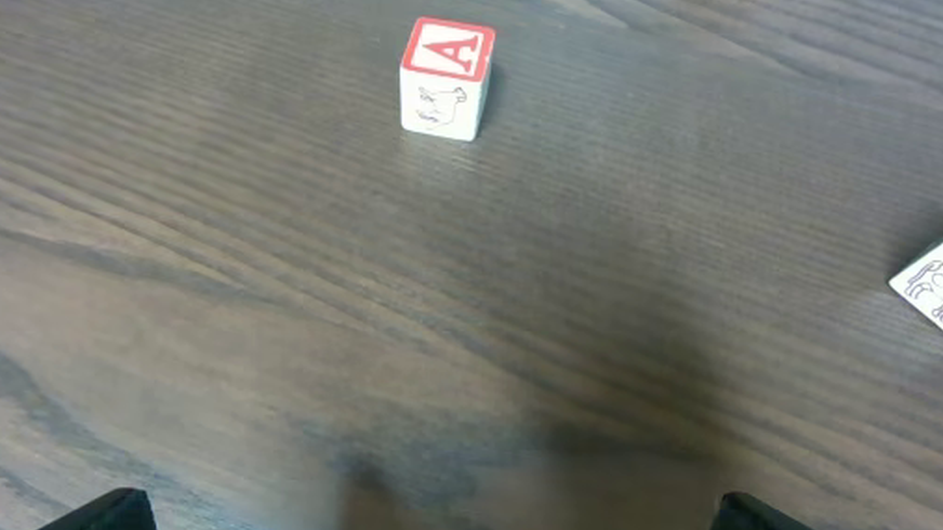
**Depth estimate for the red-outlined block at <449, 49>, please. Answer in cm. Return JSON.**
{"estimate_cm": 22.1}

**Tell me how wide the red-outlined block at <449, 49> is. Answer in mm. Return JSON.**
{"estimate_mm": 29}

